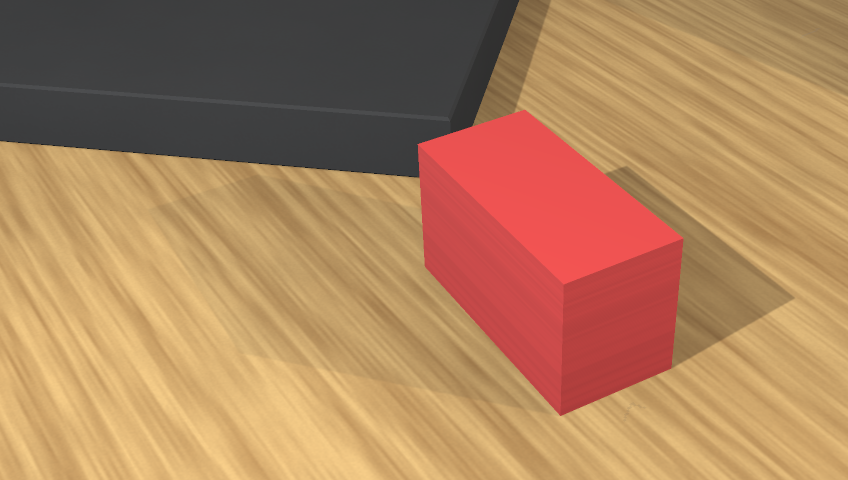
- Estimate depth: the block at pixel (x=550, y=258). Use cm. Format: JSON
- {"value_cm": 26.2}
- Estimate depth: point (x=587, y=157). Use cm. Format: JSON
- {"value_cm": 36.1}
- Estimate depth: point (x=142, y=460). Use cm. Format: JSON
- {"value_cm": 27.2}
